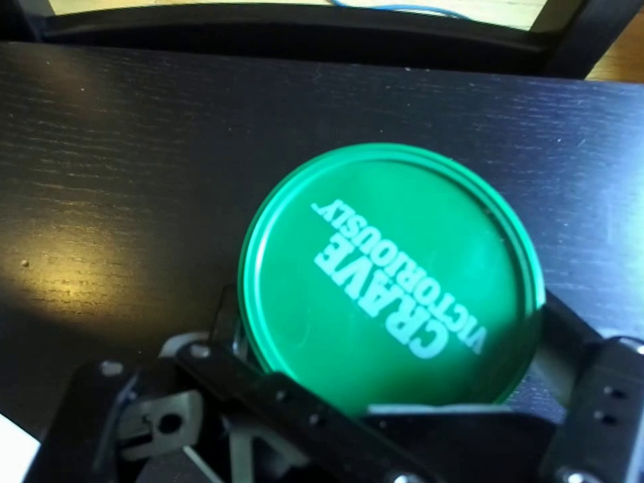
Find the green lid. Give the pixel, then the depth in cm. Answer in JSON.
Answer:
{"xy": [388, 279], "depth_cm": 14.5}

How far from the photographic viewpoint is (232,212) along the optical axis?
27.5 cm

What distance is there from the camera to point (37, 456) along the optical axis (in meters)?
0.082

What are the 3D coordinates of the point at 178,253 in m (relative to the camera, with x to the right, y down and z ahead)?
(-0.079, 0.007, 0.267)

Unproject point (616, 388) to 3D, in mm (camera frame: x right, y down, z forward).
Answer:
(56, 28, 97)

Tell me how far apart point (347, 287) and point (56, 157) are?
0.700 ft

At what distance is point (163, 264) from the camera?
0.264 m

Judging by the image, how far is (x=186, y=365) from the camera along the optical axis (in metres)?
0.109

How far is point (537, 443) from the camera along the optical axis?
0.090m

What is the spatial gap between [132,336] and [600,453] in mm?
227

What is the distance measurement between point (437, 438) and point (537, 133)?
264 mm

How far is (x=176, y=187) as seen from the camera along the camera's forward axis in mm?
275

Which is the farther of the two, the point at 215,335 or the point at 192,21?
the point at 192,21

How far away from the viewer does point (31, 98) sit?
0.278m

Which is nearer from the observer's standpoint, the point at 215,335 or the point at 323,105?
the point at 215,335

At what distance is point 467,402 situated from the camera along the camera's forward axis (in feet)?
0.446

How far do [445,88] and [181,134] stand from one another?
162mm
